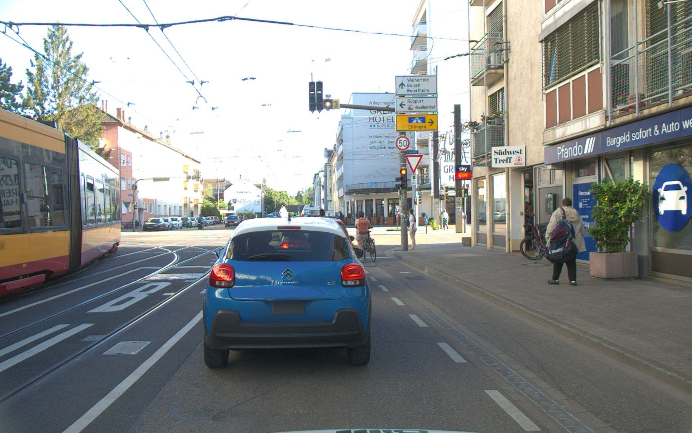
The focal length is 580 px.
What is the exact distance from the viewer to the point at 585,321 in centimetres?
762

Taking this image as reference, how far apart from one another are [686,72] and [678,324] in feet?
14.3

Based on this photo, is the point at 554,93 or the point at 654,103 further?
the point at 554,93

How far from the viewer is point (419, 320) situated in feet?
28.5

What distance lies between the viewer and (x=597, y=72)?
40.0ft

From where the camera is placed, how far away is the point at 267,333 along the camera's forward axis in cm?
542

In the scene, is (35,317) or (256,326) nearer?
(256,326)

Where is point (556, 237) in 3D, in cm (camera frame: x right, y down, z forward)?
(379, 43, 1080)

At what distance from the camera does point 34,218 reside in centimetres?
1098

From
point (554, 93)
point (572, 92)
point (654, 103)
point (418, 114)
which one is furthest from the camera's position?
point (418, 114)

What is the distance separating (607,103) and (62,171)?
11.5 m

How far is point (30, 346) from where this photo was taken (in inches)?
271

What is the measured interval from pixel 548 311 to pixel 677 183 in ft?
14.0

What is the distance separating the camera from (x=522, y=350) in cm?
672

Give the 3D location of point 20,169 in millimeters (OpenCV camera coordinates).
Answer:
(-6129, -758, 10752)

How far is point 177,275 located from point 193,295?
12.6ft

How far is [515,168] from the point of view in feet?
61.8

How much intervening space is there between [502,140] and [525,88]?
2.07m

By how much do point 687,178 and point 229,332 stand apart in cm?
886

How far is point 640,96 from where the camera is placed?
10643mm

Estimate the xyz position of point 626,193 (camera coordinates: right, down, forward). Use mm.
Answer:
(5427, -357, 11472)

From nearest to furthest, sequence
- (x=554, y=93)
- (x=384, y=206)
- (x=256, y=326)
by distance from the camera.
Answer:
(x=256, y=326)
(x=554, y=93)
(x=384, y=206)

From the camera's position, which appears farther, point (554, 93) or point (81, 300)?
point (554, 93)
